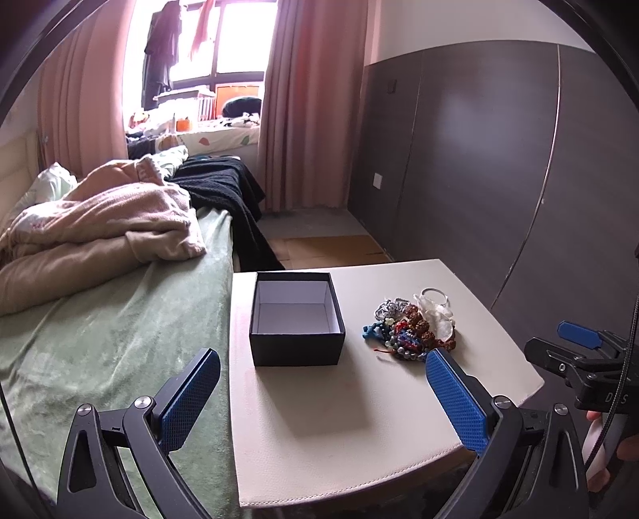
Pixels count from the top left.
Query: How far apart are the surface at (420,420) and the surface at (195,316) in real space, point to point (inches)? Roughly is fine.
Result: 13 in
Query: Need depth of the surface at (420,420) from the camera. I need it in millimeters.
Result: 225 mm
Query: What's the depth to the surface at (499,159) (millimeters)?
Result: 579 mm
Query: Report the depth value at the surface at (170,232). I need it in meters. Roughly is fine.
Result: 0.43 m
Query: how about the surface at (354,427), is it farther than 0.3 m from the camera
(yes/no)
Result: no
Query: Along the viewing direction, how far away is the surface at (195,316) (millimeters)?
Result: 326 mm
